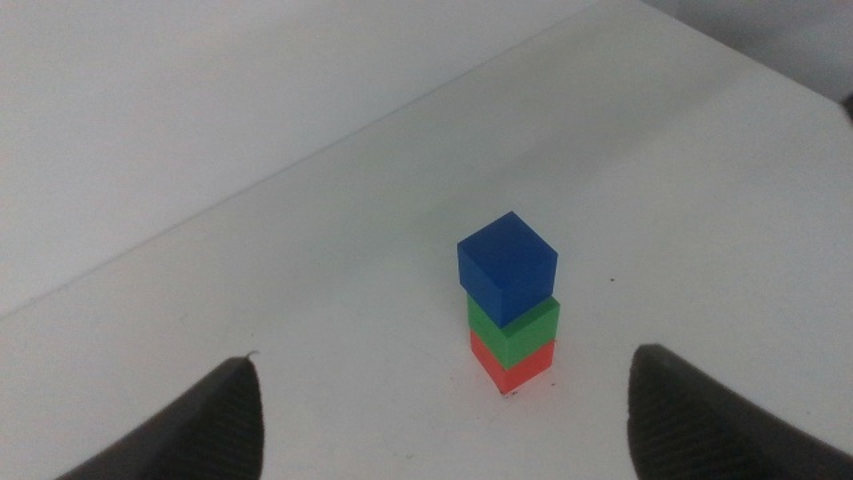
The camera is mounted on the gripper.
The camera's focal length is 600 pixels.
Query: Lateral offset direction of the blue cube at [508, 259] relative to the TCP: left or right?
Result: right
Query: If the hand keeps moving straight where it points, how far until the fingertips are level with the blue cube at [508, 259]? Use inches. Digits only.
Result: 10.9
